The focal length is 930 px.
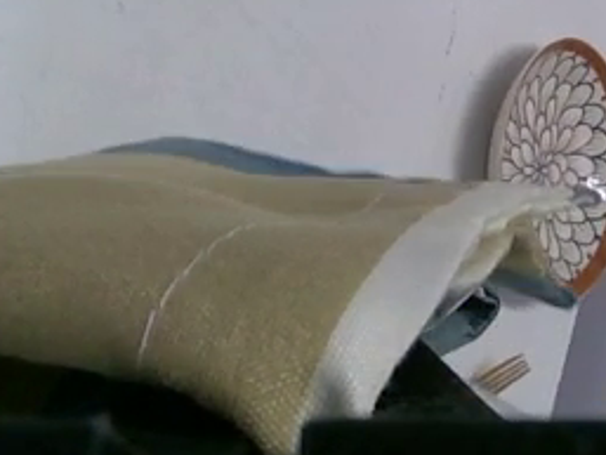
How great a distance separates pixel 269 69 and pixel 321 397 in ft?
1.452

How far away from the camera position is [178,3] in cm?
46.7

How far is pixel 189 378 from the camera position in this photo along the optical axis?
0.301 feet

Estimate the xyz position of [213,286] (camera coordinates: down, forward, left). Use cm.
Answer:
(0.6, 10.2, 1.0)

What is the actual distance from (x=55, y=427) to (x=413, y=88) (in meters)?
0.589

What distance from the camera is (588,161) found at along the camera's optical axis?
0.757 m

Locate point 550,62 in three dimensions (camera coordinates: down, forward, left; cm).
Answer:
(-12.6, 68.8, -18.9)

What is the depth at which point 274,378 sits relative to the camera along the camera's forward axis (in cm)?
9.1

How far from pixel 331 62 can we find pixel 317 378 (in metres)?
0.475

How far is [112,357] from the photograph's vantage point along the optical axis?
10.1 centimetres

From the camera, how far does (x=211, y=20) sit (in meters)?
0.484

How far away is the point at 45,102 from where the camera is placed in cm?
42.2

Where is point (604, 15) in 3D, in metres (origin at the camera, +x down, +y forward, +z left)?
(-0.190, 0.802, -0.270)

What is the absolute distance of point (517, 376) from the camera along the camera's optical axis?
0.736 metres

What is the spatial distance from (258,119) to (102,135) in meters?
0.100

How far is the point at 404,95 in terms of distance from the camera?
60.4 cm
